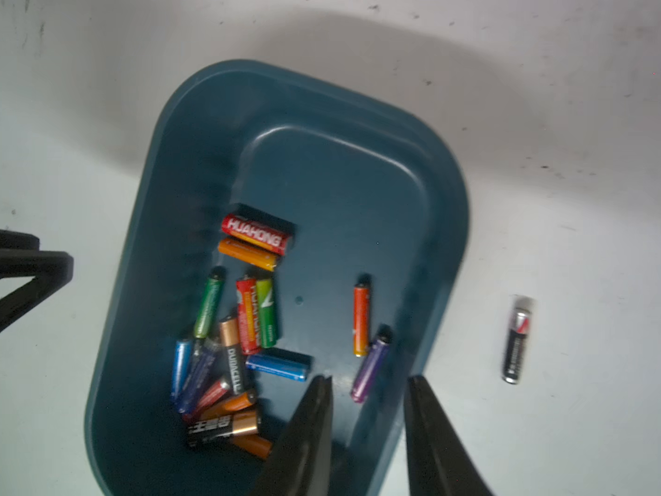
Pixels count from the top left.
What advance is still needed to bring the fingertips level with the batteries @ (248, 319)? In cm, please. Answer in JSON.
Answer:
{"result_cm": 9.8}
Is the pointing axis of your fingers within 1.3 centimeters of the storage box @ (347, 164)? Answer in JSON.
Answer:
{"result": false}
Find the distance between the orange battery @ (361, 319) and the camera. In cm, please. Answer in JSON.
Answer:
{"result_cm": 20.4}
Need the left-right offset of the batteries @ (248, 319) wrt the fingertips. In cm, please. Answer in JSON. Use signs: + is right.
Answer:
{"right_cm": -7.7}
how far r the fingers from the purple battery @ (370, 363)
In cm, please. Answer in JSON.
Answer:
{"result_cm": 11.6}
